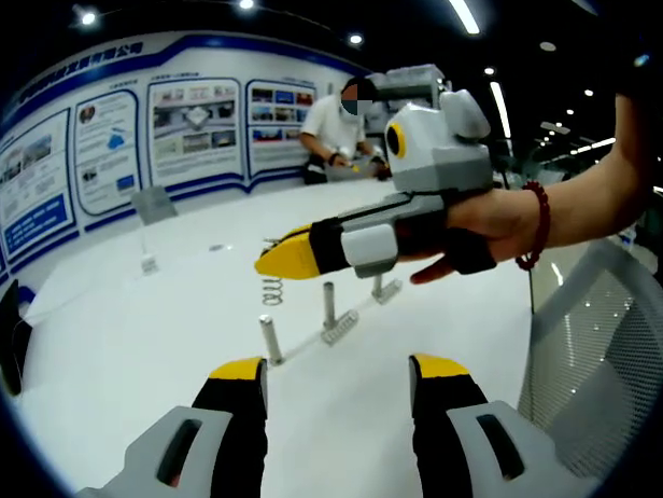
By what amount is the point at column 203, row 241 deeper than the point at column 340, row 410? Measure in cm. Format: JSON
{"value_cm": 37.6}
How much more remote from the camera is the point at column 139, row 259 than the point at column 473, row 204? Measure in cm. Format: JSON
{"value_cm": 31.5}
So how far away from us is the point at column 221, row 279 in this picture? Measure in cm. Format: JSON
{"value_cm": 36.3}
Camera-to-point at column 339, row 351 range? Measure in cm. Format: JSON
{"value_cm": 22.3}
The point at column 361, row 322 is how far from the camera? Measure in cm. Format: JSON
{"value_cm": 26.4}
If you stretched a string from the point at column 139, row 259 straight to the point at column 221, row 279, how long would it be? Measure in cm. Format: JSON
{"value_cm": 32.6}
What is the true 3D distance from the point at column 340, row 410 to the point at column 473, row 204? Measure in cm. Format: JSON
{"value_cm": 19.0}
